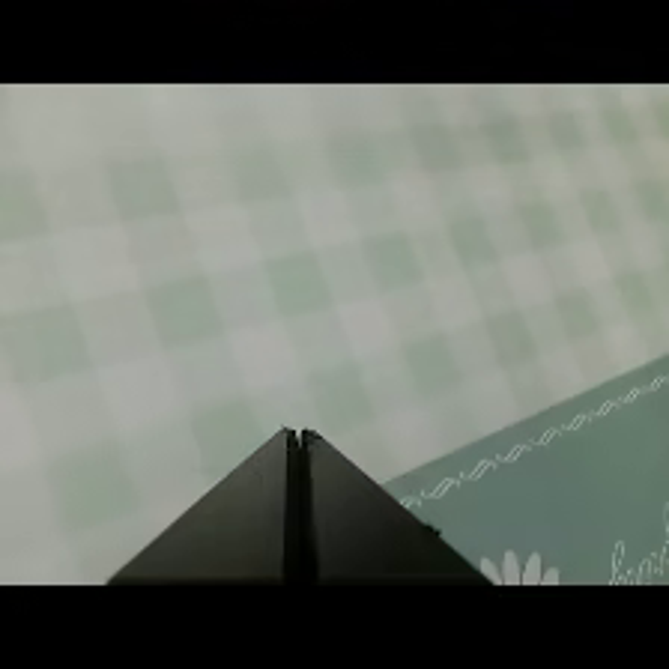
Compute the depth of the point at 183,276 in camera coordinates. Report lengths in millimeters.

403 mm

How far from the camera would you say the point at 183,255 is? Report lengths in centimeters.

40.7 cm

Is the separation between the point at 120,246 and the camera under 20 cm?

no

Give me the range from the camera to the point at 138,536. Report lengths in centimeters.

35.6 cm

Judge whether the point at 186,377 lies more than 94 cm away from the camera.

no

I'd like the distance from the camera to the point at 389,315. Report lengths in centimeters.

46.4 cm

